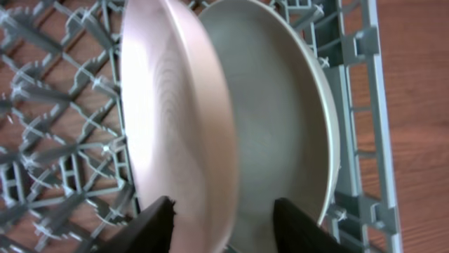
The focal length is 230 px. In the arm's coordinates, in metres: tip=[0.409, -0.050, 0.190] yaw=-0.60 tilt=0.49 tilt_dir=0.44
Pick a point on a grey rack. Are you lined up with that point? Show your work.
Grey rack: pixel (50, 168)
Spot straight below the gripper: (183, 152)
Offset right in the picture ≈ -0.139 m
Offset up in the picture ≈ -0.014 m
Picture right, in the arm's axes = (cos(yaw), sin(yaw)) = (cos(-0.60), sin(-0.60)) = (0.825, -0.565)
Picture up, in the arm's axes = (-sin(yaw), cos(yaw)) = (0.565, 0.825)
Move = offset right · picture right + offset up · picture up = -0.139 · (0.825, -0.565) + (-0.014) · (0.565, 0.825) = (-0.123, 0.067) m
Target = tip + move = (0.409, -0.050) + (-0.123, 0.067) = (0.286, 0.017) m
Length of the move = √((-0.123)² + 0.067²) = 0.140 m
Lined up (within 0.02 m)? 0.140 ≥ 0.02, so no
